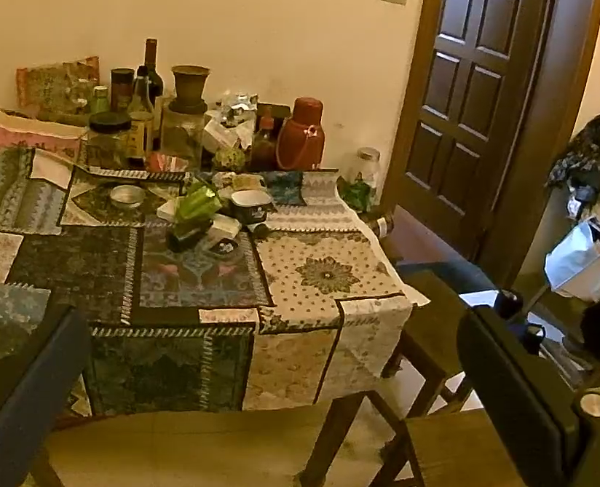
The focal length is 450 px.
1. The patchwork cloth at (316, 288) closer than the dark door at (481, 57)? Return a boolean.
true
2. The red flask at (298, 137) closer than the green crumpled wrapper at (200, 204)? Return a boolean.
false
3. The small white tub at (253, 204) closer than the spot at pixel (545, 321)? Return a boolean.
true
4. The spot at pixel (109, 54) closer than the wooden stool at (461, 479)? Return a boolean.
false
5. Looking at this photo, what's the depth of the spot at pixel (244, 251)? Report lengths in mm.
It's 756 mm away.
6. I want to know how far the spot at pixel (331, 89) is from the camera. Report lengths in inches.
That's 48.7 in.
